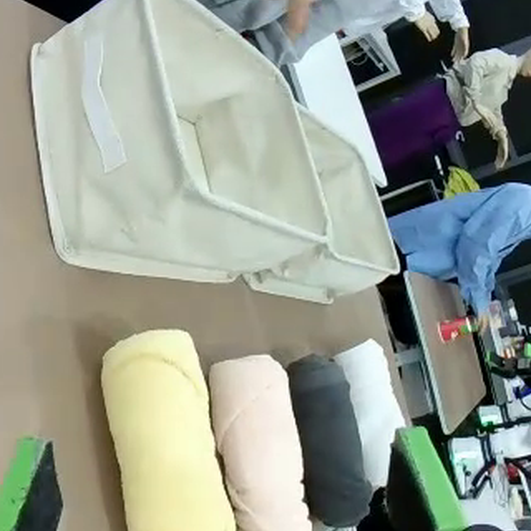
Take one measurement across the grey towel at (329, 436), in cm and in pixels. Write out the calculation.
Actual size ≈ 20.8 cm
Edge pixels: (318, 357), (343, 527)
Apparent size = √((343 − 318)² + (527 − 357)²) = 172 px
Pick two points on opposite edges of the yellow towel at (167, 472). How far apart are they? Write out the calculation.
Actual size ≈ 7.4 cm
Edge pixels: (122, 482), (218, 462)
Apparent size = √((218 − 122)² + (482 − 462)²) = 98 px
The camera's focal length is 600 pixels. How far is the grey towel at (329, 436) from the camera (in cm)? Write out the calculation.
Distance from the camera = focal length × actual size ÷ apparent size = 600 × 20.8 ÷ 172 = 72.6 cm
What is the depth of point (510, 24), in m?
3.98
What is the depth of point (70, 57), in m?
0.49
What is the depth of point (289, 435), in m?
0.56
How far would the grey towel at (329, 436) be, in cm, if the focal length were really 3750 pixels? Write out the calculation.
Distance from the camera = focal length × actual size ÷ apparent size = 3750 × 20.8 ÷ 172 = 453.5 cm
